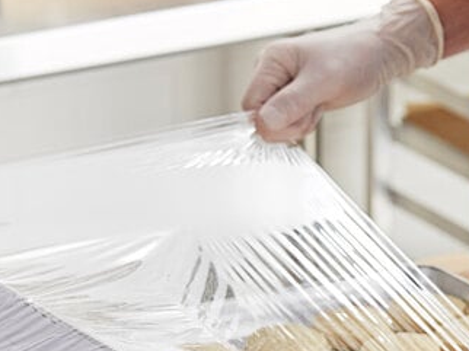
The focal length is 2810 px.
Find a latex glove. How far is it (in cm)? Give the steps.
Pixel: (340, 66)
Edges: (246, 109), (439, 18)
Span in pixels = sqrt((439 - 246)^2 + (109 - 18)^2) = 213 px
Real span ≈ 18.0 cm
Distance = focal length * real span / span in pixels = 2810 * 18.0 / 213 = 237.5 cm
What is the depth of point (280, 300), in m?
2.139
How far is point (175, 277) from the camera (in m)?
2.116
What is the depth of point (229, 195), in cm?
221.2
